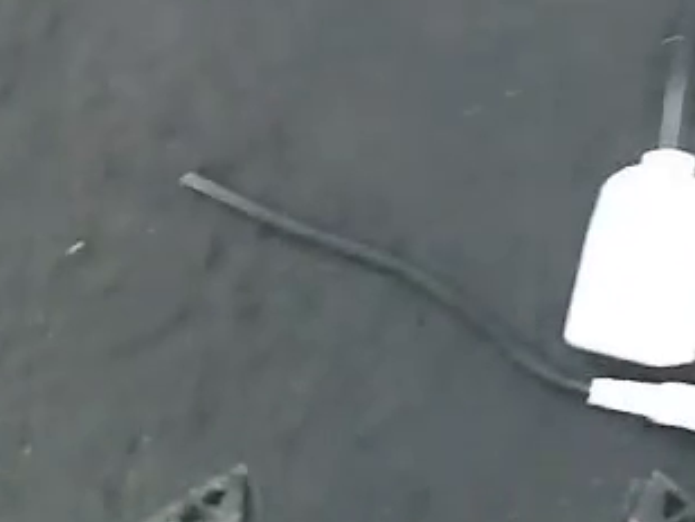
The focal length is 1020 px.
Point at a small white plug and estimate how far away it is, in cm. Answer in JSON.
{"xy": [653, 253], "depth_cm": 26.5}
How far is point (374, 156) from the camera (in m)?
0.283
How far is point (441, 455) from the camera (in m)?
0.280
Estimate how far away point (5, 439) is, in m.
0.282
